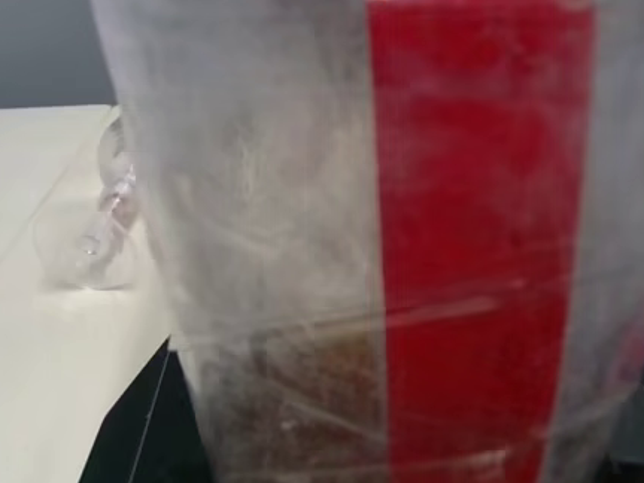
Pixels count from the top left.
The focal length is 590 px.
how far is the spot at <57, 190> from the spot at <90, 306> in real life
Use centimetres. Round it.
=> approximately 16 centimetres
Tell me the distance from the viewpoint to the spot at <78, 261>. Use centimetres. Round it.
=> approximately 41 centimetres
What is the distance between the spot at <100, 365> and the spot at <69, 391>, measured point to point? Use centimetres. Round it.
=> approximately 2 centimetres
Estimate the camera's range to the spot at <57, 190>. Use centimetres. Round it.
=> approximately 49 centimetres
Work out how far the spot at <69, 391> is from the camera's viewpoint. Use centimetres. Round it.
=> approximately 32 centimetres
